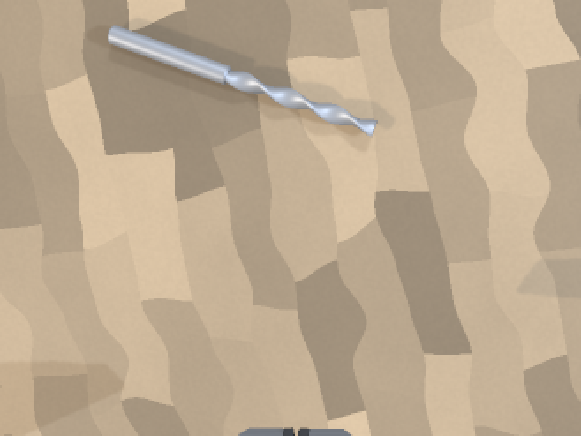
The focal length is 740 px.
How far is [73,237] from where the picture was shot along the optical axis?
0.465ft

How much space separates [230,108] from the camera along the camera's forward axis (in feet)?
0.433

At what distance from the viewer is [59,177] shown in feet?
0.461

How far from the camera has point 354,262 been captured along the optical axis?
0.430 feet

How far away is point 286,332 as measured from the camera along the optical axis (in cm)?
13.6

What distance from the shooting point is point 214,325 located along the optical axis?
0.138 meters

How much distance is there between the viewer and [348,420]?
0.445 feet

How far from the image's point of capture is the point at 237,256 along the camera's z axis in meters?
0.136

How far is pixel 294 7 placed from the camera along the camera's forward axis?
5.00 inches
